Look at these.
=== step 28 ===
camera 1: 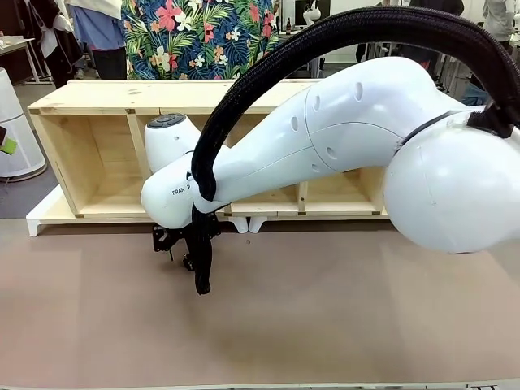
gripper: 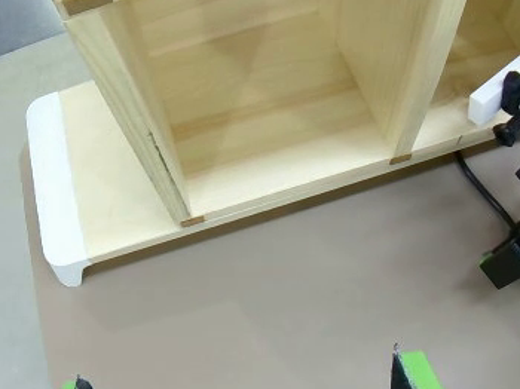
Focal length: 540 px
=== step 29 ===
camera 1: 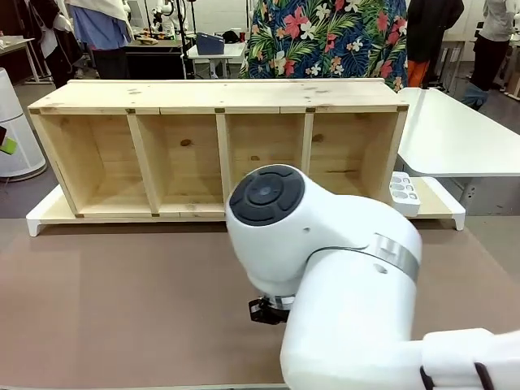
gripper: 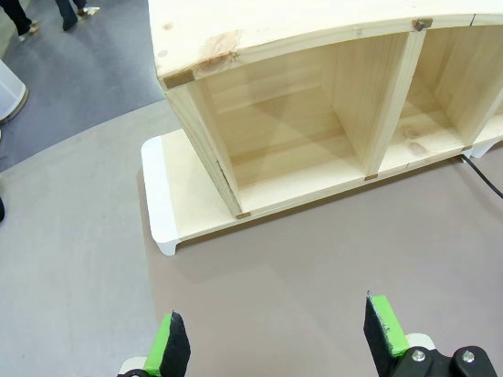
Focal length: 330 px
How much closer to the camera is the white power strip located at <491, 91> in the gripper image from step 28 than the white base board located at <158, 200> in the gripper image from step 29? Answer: 15.9 cm
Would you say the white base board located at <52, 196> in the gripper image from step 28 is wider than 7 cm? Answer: no
